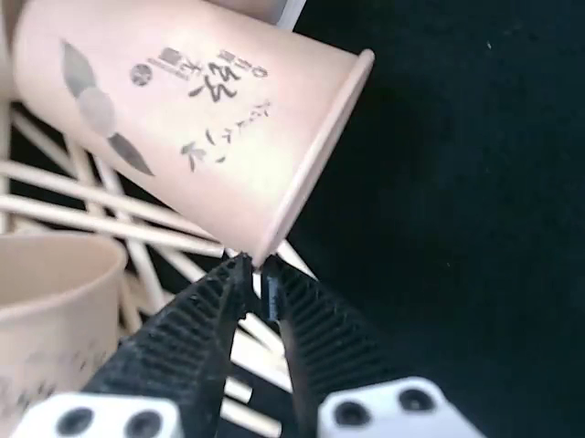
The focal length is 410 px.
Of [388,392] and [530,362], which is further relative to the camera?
[530,362]

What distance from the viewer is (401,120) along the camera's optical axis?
179 mm

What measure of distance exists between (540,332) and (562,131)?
90mm

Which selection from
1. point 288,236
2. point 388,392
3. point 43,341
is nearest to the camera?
point 388,392

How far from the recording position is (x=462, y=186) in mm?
182

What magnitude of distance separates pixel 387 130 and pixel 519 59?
2.64 inches

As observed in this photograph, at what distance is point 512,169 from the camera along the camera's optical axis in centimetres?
18.3

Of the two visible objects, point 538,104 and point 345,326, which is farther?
point 538,104

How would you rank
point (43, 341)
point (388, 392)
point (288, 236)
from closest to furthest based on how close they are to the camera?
1. point (388, 392)
2. point (43, 341)
3. point (288, 236)

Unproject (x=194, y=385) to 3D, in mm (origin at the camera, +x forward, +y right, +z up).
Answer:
(85, -22, -34)

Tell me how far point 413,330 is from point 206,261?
95 millimetres

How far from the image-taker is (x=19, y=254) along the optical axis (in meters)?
0.164

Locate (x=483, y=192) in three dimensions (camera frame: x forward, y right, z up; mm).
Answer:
(182, 80, 12)

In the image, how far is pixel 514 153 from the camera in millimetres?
183

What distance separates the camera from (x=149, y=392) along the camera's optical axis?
0.268 ft

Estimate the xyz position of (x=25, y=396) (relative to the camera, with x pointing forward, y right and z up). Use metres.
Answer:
(0.108, -0.073, -0.047)

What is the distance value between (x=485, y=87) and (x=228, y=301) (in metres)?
0.145

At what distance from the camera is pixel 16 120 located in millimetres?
168

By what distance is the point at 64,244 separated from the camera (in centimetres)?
16.5

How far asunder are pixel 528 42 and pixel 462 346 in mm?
138

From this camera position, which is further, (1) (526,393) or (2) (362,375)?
(1) (526,393)

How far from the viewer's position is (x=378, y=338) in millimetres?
99

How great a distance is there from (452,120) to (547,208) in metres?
0.058
